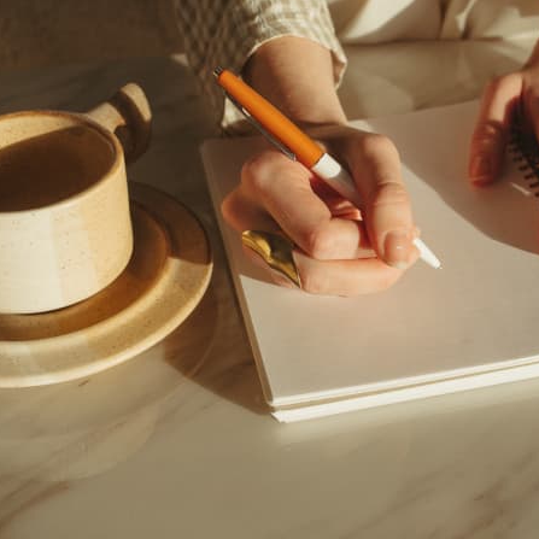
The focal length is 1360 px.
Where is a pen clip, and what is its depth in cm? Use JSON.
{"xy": [262, 129], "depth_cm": 55.5}
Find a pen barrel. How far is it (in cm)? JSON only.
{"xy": [271, 119], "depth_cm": 55.1}
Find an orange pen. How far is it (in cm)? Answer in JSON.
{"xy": [298, 145], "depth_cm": 55.1}
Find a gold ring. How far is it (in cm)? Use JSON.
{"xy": [274, 252], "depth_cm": 54.4}
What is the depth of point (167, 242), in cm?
56.1
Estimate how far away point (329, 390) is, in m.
0.51
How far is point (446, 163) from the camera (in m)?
0.63
